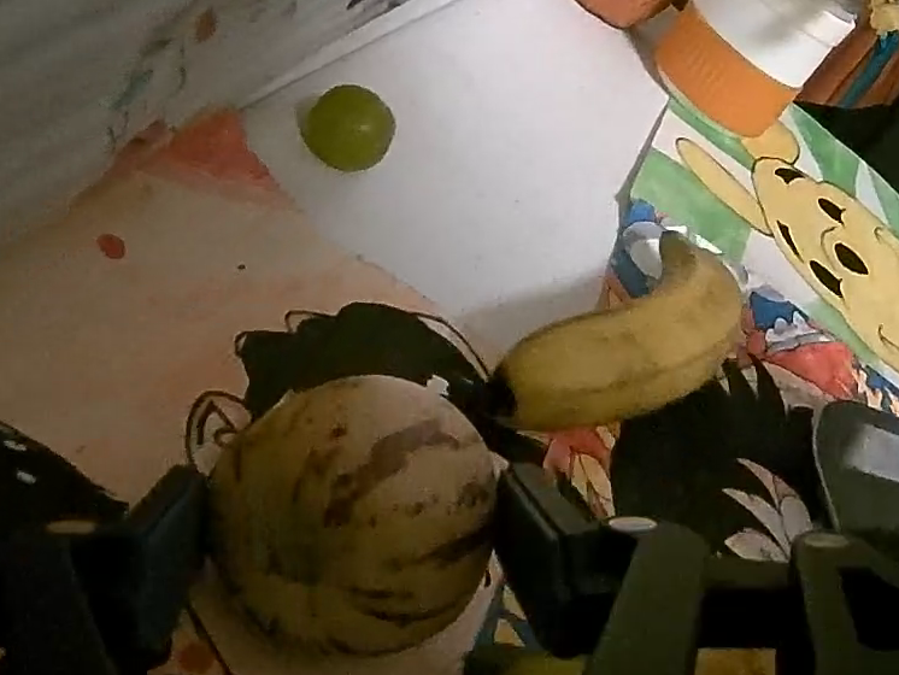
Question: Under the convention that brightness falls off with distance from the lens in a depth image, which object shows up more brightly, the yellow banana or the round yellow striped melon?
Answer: the round yellow striped melon

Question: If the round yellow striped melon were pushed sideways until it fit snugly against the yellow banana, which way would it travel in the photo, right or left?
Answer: right

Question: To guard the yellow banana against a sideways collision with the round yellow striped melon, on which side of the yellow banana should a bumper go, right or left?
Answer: left

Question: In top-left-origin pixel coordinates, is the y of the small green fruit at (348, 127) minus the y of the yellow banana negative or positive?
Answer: negative

